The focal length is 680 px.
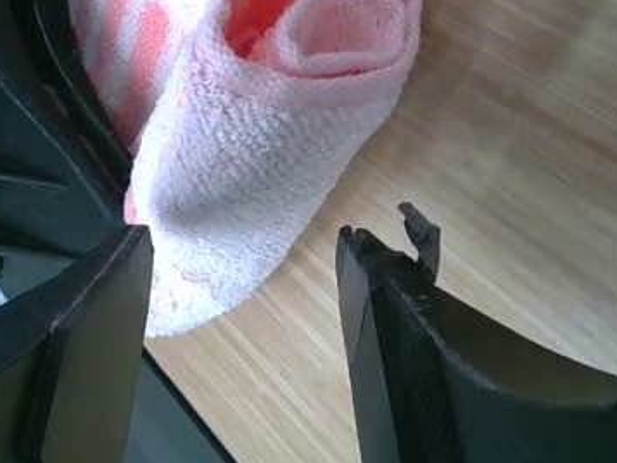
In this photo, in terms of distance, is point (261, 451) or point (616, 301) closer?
point (616, 301)

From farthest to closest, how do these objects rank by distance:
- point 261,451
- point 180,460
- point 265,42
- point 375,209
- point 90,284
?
point 180,460
point 261,451
point 375,209
point 265,42
point 90,284

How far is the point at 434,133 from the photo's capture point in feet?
0.520

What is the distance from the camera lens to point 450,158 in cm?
15.8

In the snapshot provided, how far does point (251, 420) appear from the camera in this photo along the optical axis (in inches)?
10.71

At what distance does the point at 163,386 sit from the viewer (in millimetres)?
318

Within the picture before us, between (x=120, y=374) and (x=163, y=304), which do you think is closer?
(x=120, y=374)

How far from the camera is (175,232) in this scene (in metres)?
0.162

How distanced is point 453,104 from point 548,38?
27 mm

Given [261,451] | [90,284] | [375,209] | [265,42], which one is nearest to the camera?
[90,284]

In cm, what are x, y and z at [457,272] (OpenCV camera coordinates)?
(3.6, 0.9, 16.9)

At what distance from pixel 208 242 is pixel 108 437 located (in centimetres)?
6.5

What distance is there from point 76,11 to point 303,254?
10.5 cm

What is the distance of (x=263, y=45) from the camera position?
13.2cm

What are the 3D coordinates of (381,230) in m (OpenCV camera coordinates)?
(0.019, -0.001, 0.183)

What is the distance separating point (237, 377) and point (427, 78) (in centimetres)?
15.6

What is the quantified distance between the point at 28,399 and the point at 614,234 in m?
0.112

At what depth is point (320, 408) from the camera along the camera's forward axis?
0.769 ft

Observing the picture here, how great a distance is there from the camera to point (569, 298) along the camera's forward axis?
15.0cm

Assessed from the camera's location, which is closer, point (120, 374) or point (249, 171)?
point (120, 374)

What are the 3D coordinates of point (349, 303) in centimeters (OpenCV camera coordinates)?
(0.8, 1.5, 14.6)

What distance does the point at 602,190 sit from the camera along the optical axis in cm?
13.6
